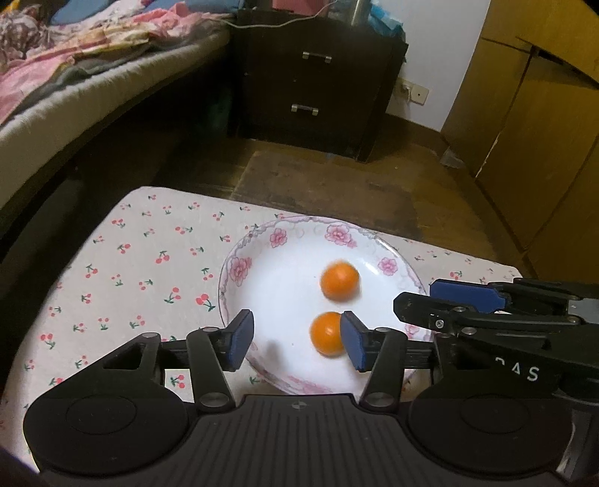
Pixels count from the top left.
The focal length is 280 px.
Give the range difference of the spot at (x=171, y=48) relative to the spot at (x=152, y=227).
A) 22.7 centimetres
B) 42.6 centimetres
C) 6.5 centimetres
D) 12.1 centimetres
D
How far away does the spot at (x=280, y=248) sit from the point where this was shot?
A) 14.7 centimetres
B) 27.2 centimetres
B
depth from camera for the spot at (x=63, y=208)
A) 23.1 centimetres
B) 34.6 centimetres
A
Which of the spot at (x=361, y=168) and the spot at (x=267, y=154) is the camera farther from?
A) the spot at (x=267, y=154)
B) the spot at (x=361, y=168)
B
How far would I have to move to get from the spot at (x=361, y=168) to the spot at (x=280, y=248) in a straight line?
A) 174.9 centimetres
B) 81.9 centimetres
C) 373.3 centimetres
B
